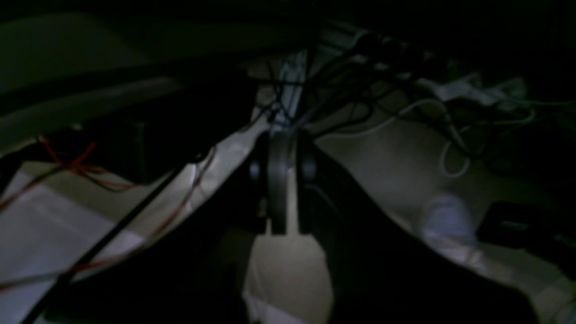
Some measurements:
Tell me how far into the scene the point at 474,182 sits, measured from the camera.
It's roughly 13.4 in from the lens.
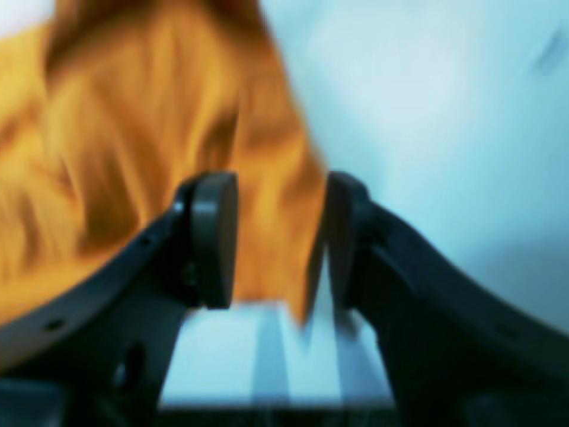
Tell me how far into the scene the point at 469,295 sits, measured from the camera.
It's roughly 2.4 in from the lens.
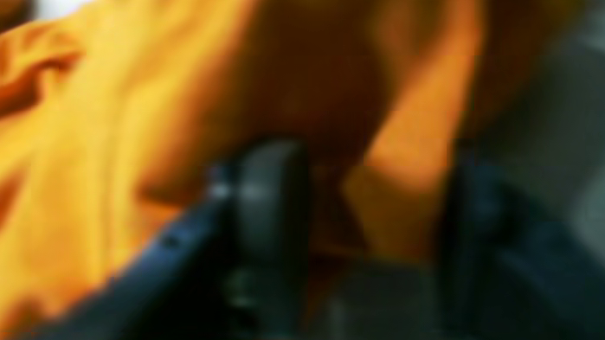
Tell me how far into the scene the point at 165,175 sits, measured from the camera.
It's roughly 4.5 in from the lens.
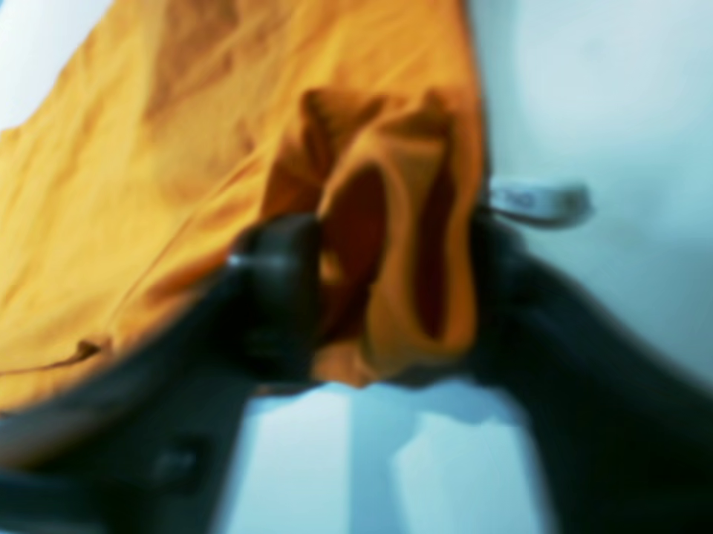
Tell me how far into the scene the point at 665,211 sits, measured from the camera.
It's roughly 3.7 in from the lens.
